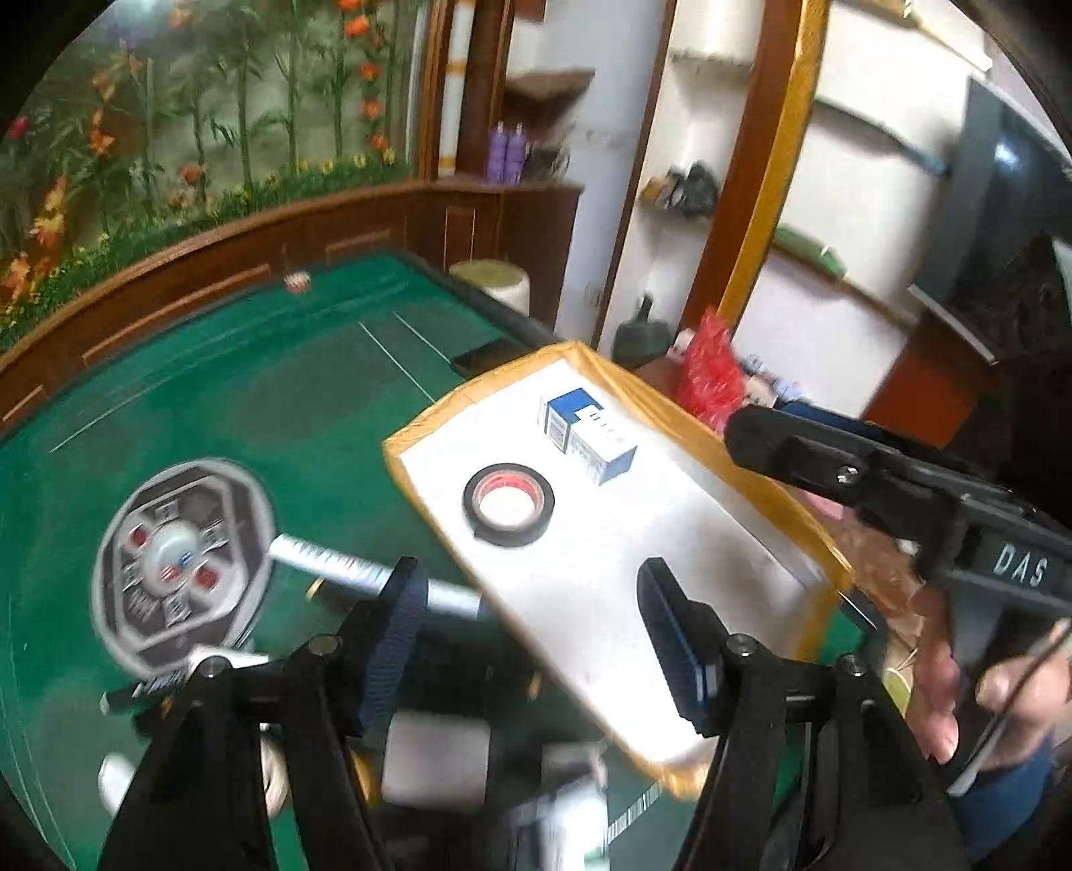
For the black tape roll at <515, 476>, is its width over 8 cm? no
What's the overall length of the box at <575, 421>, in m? 0.077 m
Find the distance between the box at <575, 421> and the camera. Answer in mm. 297 mm
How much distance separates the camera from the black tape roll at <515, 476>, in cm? 28.6 cm
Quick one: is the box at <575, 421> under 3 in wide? yes
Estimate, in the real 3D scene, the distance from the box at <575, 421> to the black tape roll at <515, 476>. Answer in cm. 5.8 cm
